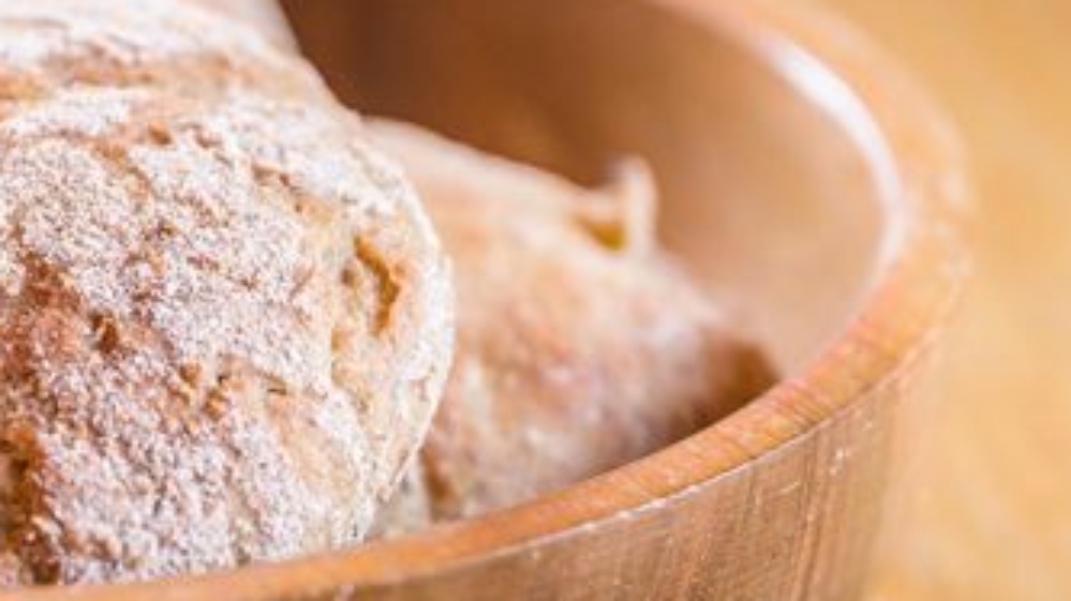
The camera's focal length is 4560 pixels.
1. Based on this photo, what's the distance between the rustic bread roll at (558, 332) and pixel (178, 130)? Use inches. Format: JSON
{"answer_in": 2.2}
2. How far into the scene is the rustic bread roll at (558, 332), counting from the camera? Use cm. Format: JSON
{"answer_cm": 51.2}
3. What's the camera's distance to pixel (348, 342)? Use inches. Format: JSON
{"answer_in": 18.5}
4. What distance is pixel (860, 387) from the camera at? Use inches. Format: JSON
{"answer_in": 19.0}
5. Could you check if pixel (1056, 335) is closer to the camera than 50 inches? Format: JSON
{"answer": true}
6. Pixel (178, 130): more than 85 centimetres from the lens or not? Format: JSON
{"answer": false}
